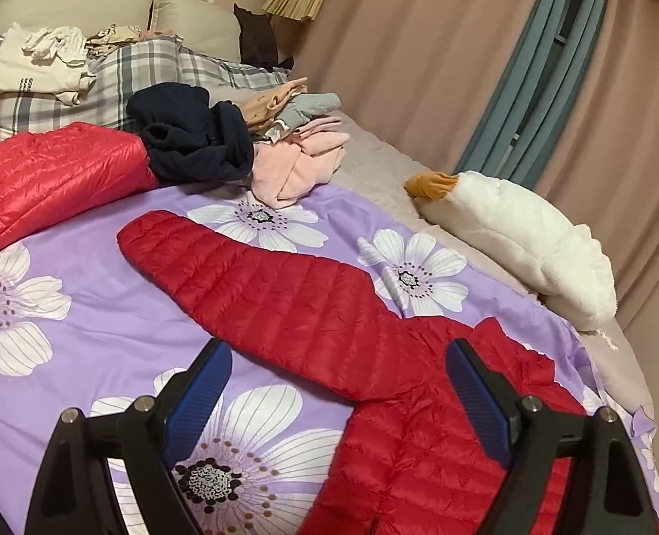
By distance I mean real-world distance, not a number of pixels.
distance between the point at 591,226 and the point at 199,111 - 60.4 inches
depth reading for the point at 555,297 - 21.1 inches
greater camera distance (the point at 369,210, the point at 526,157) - the point at 526,157
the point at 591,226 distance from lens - 38.1 inches
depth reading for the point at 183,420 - 2.9 inches
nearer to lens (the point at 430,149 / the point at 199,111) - the point at 199,111
